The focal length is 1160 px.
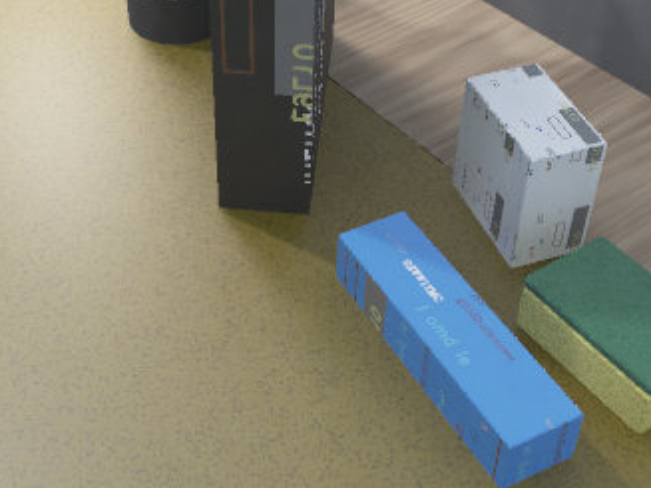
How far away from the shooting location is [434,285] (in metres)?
0.62

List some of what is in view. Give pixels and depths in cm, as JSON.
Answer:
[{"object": "box", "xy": [458, 351], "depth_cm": 59.1}]

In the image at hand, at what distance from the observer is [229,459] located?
58.2 cm

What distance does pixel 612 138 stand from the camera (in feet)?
2.52

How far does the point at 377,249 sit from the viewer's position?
2.103 ft

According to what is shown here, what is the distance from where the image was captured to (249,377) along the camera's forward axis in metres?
0.62
